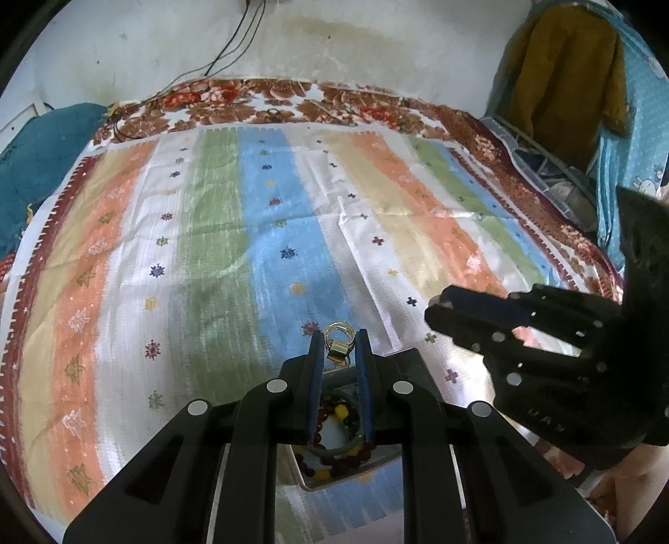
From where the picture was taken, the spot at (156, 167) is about 40.4 centimetres away.
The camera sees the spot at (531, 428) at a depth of 6.3 centimetres.
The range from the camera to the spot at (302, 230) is 38.4 centimetres.
